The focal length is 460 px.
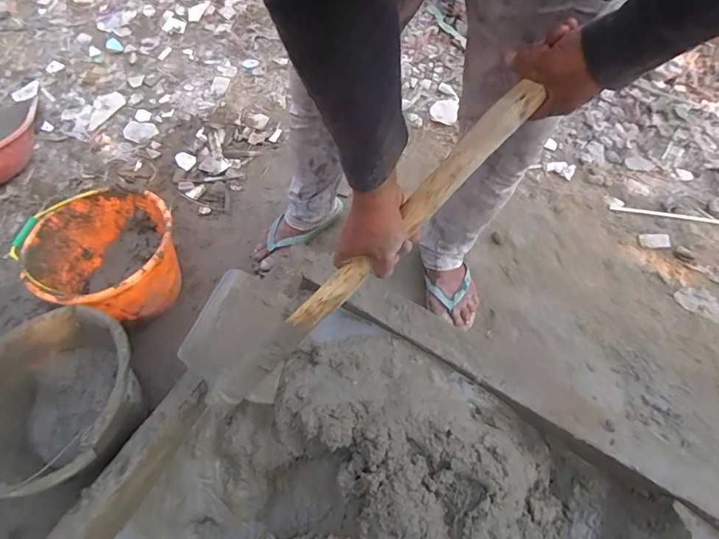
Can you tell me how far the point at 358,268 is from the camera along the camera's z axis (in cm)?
57.6

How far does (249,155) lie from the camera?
129.4cm

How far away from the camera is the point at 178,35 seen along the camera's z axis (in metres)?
1.552

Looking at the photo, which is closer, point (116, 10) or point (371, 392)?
point (371, 392)

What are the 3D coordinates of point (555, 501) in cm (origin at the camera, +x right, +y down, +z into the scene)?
(34.0, 40.0, 83.0)

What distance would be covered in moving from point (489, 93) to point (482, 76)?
0.079ft

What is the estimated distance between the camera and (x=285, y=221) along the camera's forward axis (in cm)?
108.1

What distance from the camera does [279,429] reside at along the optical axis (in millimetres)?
812

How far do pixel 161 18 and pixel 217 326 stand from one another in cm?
139.7

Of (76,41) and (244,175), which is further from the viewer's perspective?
(76,41)

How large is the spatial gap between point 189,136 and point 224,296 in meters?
0.728

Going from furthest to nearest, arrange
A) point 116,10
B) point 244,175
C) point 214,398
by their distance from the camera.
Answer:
point 116,10, point 244,175, point 214,398

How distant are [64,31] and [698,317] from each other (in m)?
2.114

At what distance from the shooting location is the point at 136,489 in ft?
2.660

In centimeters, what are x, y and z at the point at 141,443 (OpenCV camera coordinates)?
(-37.2, 29.5, 79.6)

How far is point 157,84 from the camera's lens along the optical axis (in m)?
1.436

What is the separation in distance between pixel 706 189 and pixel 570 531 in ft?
2.930

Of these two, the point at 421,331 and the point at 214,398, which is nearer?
the point at 214,398

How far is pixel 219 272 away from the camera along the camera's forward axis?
1.110 m

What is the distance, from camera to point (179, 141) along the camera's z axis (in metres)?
1.329

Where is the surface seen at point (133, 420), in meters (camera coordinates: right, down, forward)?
(-0.461, 0.305, 0.948)

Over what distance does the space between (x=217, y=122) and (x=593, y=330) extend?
1.148m

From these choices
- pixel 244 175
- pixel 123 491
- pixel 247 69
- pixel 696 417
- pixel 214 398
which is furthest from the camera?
pixel 247 69
